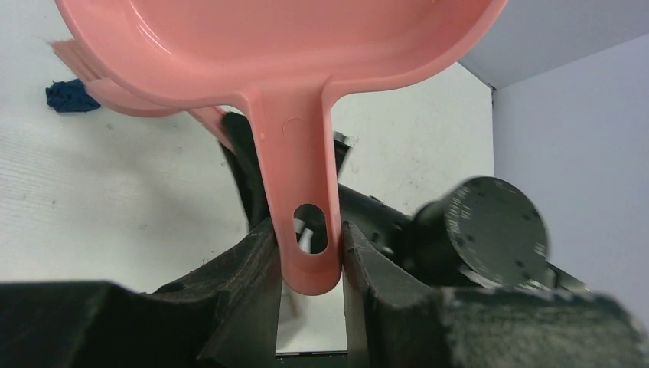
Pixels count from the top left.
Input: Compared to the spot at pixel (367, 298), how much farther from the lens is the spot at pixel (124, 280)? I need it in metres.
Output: 0.30 meters
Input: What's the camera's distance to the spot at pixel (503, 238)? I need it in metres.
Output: 0.16 meters
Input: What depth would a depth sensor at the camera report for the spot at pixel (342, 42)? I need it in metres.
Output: 0.12 meters
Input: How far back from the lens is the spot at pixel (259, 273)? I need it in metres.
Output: 0.09 meters
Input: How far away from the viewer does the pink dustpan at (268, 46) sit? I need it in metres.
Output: 0.12 meters
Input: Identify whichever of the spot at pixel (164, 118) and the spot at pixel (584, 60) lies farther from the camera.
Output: the spot at pixel (584, 60)
